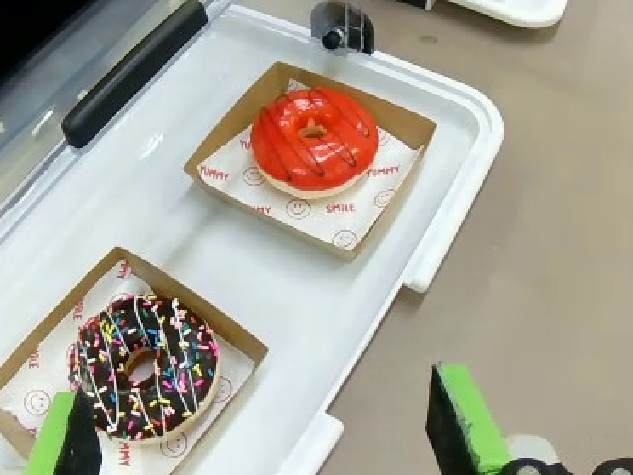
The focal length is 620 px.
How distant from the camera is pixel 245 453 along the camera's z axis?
358 mm

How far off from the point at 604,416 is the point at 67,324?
14.43 inches

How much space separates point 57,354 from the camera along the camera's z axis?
1.249 feet

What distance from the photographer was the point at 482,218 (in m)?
0.449

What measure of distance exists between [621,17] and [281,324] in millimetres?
479

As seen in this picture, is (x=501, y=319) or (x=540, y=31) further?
(x=540, y=31)

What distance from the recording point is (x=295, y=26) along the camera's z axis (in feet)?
1.702

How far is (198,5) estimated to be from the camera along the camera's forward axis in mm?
274

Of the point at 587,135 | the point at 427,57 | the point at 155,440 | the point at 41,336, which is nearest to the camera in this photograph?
the point at 155,440

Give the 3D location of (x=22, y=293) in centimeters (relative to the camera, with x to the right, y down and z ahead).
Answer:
(-21.4, 4.4, 41.5)

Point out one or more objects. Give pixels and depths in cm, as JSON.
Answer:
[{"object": "red-glazed donut", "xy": [313, 138], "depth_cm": 43.7}, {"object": "sprinkled chocolate donut", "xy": [147, 366], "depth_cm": 36.4}]

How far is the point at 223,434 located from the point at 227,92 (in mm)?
285

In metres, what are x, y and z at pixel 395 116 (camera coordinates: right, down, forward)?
(0.061, -0.091, 0.462)

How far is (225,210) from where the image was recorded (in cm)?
44.9

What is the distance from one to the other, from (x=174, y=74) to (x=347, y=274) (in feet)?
0.809

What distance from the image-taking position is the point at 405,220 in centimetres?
43.9

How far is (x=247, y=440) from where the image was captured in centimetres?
36.3

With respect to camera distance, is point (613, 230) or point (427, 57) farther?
point (427, 57)
